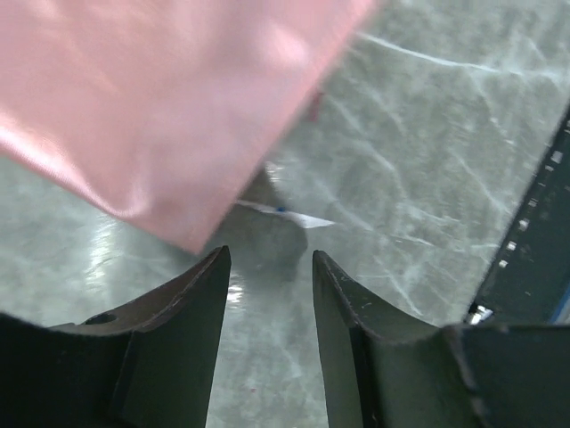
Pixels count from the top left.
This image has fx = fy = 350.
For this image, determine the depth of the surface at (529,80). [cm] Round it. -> Roughly 17 centimetres.
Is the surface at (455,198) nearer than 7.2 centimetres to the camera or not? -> No.
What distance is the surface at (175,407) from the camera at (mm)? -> Roughly 81 millimetres.
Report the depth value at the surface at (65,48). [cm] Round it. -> Roughly 12 centimetres.
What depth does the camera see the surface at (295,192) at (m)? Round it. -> Roughly 0.15 metres.
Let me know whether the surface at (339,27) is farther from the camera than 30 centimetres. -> No.
